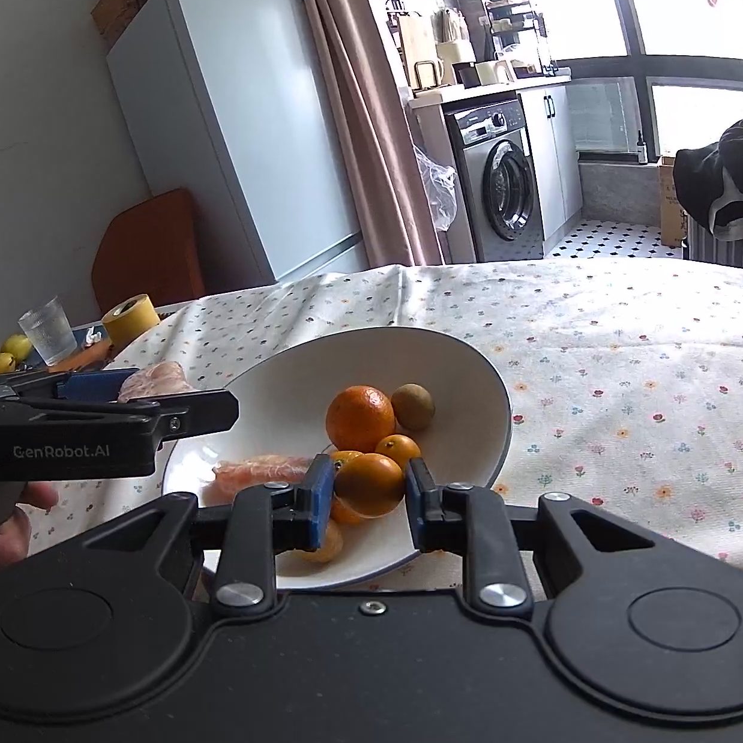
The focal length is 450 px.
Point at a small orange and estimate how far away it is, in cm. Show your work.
Pixel: (360, 416)
Opposite edges: (333, 443), (385, 395)
Span in pixels = √((385 − 333)² + (443 − 395)²) = 71 px
Physical span ≈ 4.1 cm
Depth = focal length × physical span ÷ span in pixels = 450 × 4.1 ÷ 71 = 26.0 cm
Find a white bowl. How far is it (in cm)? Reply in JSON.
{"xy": [284, 397], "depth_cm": 31.8}
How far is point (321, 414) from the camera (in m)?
0.307
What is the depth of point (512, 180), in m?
1.755
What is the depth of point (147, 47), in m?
0.852
